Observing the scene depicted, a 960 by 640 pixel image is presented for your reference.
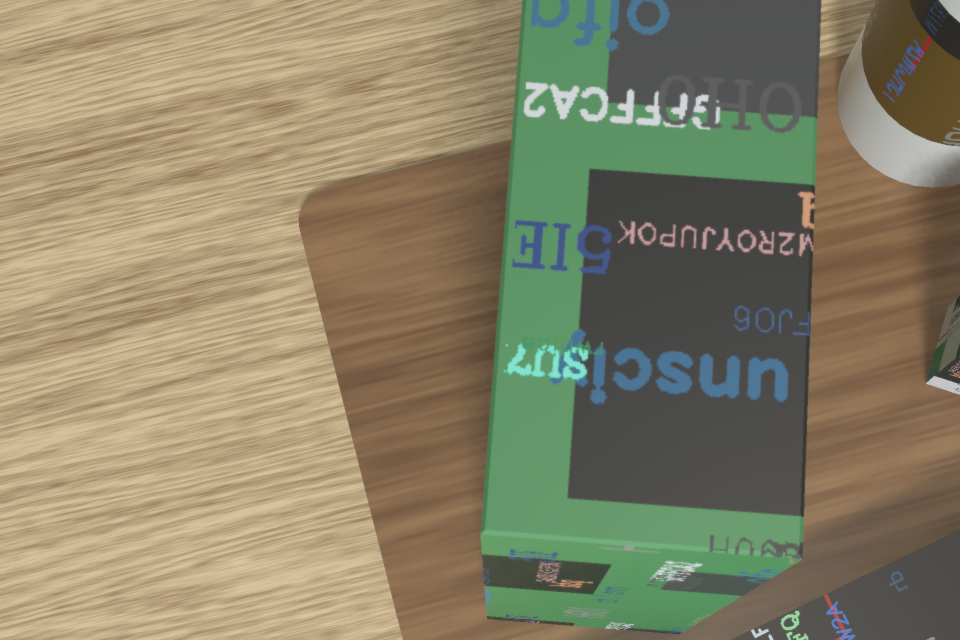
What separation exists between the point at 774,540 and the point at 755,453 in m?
0.016

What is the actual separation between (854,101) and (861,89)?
0.035ft

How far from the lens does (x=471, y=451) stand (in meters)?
0.549

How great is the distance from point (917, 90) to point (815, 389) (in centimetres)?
10.3

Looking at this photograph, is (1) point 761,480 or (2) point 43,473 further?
(2) point 43,473

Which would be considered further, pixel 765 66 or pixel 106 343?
pixel 106 343

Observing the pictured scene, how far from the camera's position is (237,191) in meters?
0.572

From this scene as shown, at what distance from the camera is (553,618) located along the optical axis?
51.1 centimetres

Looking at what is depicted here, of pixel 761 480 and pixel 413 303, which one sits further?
pixel 413 303

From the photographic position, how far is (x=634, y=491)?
0.322 m

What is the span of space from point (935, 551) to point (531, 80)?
25.1cm

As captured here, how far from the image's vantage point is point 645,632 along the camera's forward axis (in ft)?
1.755

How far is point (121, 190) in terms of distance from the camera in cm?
57.3

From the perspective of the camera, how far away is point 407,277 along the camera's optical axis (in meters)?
0.563

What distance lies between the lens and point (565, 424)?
0.325m

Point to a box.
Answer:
(652, 311)

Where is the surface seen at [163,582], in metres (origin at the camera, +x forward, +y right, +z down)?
(0.542, -0.099, 0.082)

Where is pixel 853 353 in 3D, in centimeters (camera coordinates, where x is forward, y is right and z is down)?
(55.6, 12.0, 1.1)
